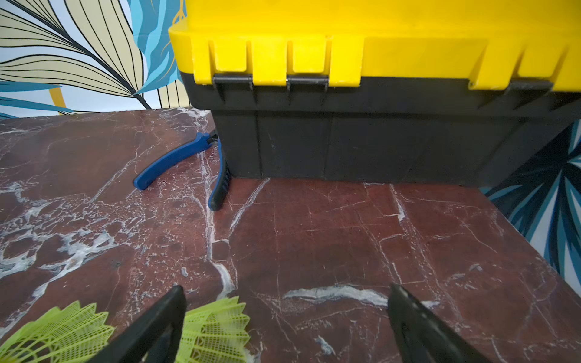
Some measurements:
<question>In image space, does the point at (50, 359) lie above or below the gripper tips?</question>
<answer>below</answer>
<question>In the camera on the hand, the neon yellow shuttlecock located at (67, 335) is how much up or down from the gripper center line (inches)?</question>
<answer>2.8 down</answer>
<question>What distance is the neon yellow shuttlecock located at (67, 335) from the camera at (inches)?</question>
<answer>5.7</answer>
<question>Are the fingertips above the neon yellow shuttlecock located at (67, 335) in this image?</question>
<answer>yes</answer>
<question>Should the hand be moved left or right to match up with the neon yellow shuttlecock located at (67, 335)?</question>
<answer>left</answer>
